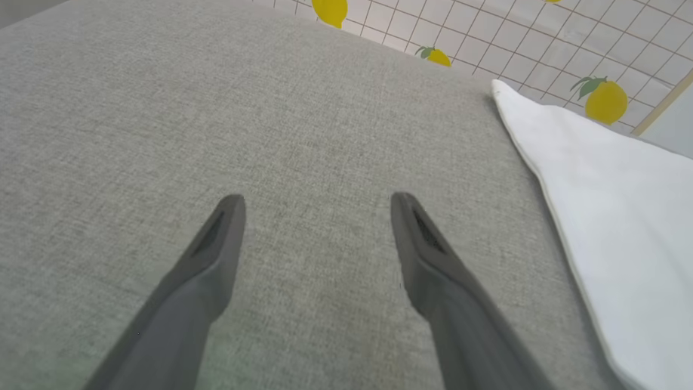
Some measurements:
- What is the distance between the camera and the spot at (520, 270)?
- 15.2 cm.
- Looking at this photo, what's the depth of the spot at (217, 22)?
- 23.8 cm.
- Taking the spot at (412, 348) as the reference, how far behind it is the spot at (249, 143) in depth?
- 4.2 cm.
